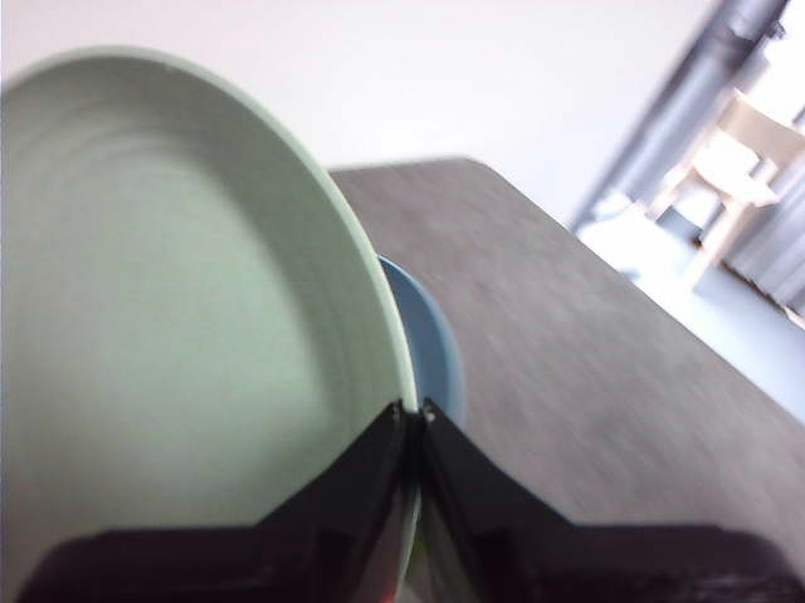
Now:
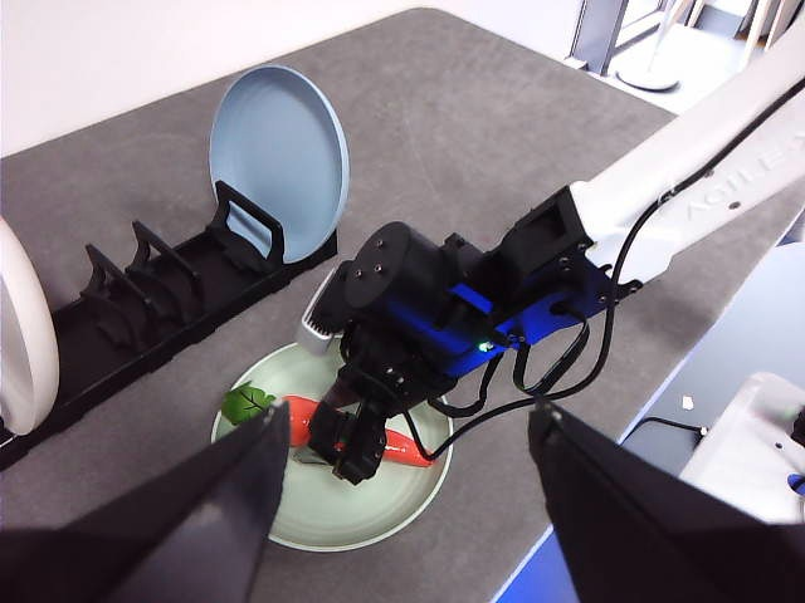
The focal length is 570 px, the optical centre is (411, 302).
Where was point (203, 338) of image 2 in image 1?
out of view
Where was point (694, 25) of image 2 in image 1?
[656, 221]
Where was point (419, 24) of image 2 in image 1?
[468, 179]
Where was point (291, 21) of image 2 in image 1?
[336, 138]
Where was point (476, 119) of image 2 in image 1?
[536, 324]
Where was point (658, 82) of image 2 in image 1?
[621, 266]
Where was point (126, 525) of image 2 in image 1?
on the gripper
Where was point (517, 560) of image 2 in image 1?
out of view
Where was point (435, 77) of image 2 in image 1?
[489, 252]
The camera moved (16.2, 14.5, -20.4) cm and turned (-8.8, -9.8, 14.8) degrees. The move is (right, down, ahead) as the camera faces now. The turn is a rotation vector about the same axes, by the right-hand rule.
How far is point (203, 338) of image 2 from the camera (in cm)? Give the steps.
In image 1: out of view, so can't triangulate
Depth ≈ 56.7 cm
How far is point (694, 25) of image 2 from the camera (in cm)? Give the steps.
In image 1: (656, 221)
Lens distortion: small
With the camera's turn undone = (656, 221) rotated by (8.8, 9.8, -14.8) degrees = (749, 34)
Disparity in x = 749 - 694 = 55 px
Pixels from centre = 749 - 411 = 338 px
Depth = (focal length · move right - pixels from centre · move ahead) / disparity = (570 · 16.2 - 338 · (-20.4)) / 55 = (9234 - (-6895.2)) / 55 = 16129.2 / 55 = 293.3 cm
